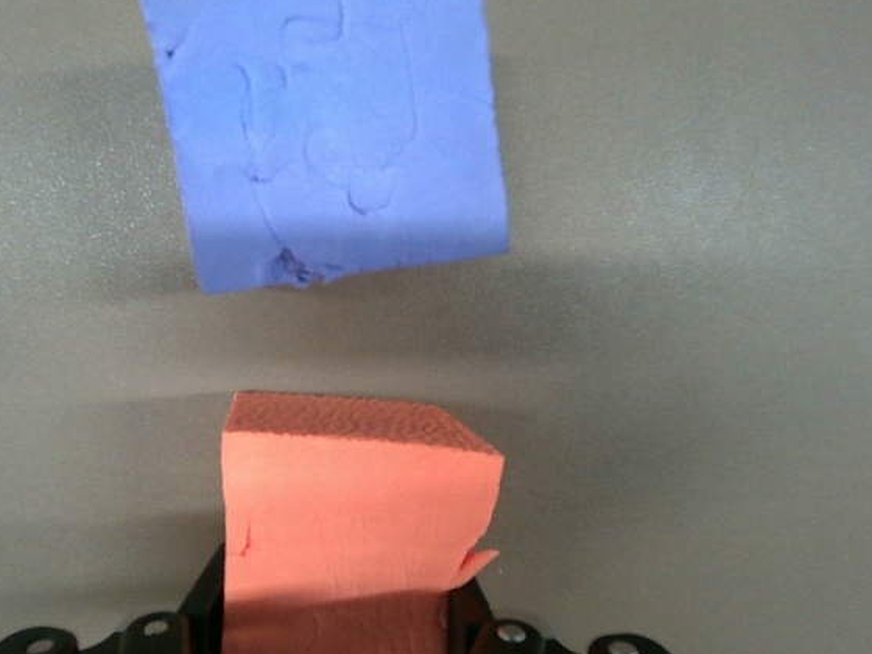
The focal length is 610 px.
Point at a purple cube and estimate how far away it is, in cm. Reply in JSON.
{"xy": [329, 131], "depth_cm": 11.3}
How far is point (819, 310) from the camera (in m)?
0.198
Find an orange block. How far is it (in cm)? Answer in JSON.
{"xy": [352, 536], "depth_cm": 13.2}
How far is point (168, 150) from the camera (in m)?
0.163
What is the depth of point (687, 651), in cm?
21.6
